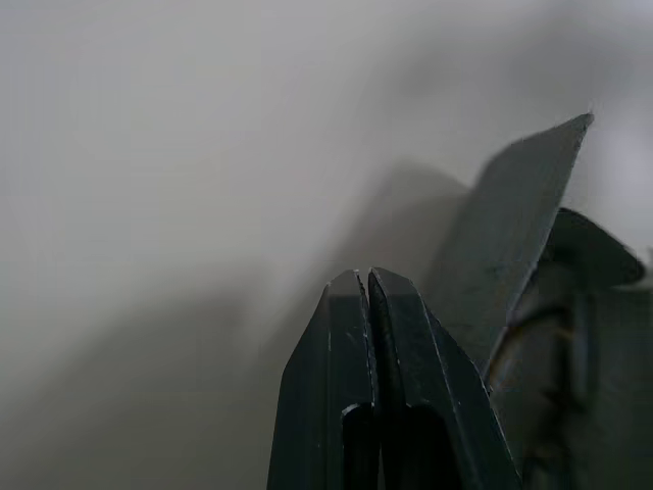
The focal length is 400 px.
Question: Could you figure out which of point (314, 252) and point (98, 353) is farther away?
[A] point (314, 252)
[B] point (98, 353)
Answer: [A] point (314, 252)

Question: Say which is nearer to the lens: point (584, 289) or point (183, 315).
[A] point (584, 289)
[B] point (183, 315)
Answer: [B] point (183, 315)

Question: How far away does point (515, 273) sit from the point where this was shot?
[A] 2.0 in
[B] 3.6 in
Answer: [B] 3.6 in

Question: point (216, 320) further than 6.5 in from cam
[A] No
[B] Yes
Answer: [A] No

